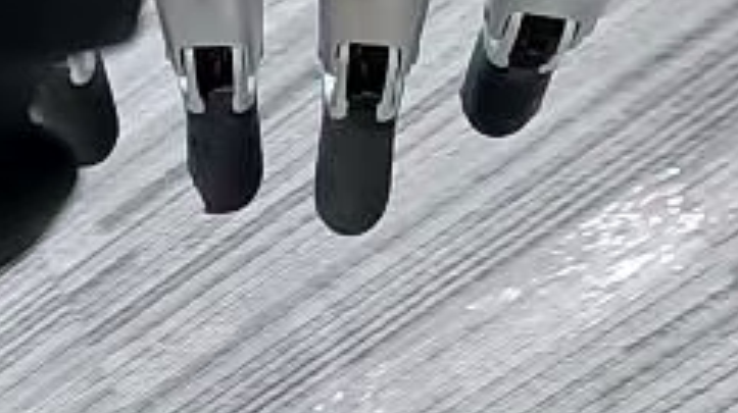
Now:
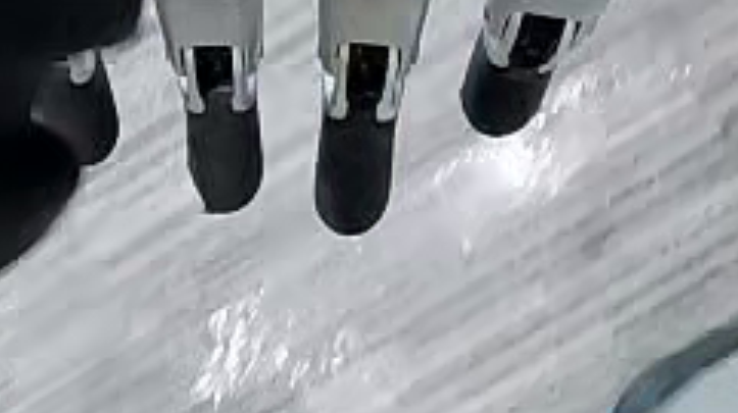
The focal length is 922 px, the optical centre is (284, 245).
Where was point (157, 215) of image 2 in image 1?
[176, 364]
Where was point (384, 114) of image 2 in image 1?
on the gripper
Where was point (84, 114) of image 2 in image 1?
on the gripper
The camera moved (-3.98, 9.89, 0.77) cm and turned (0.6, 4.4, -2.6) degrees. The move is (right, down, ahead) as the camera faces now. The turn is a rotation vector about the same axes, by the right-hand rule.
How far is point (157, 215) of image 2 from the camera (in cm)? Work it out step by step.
Match in image 1: (176, 364)
Lens distortion: small
Without the rotation = (176, 364) rotated by (-0.6, -4.4, 2.6) degrees = (98, 369)
Shift in y = 369 - 215 = 154 px
Pixels from centre = 369 - 245 = 124 px
Depth = (focal length · move down - pixels from centre · move ahead) / shift = (922 · 9.89 - 124 · 0.77) / 154 = (9118.58 - 95.48) / 154 = 9023.1 / 154 = 58.6 cm
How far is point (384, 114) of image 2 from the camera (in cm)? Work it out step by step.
Match in image 1: it moves with the camera, so can't triangulate
Estimated depth ≈ 16.9 cm
